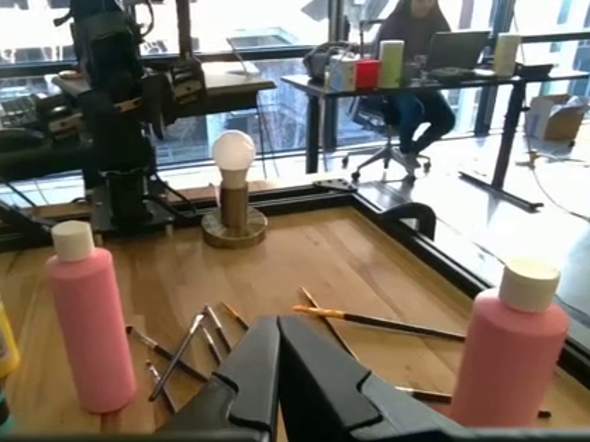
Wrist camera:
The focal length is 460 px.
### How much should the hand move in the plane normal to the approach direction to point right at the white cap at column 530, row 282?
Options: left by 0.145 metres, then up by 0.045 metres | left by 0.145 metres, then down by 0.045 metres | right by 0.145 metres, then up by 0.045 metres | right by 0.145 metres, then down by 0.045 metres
right by 0.145 metres, then down by 0.045 metres

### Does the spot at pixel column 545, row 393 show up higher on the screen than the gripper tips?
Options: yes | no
no

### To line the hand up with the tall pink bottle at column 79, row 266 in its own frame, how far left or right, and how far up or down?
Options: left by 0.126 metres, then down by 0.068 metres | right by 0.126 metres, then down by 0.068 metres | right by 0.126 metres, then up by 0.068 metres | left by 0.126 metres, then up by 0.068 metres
left by 0.126 metres, then down by 0.068 metres

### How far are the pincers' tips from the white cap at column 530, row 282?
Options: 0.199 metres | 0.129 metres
0.199 metres

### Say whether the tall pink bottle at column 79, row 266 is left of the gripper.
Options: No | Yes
Yes

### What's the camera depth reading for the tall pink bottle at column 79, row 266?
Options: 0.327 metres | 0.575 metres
0.327 metres

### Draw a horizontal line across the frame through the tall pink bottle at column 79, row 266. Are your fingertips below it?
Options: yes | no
yes

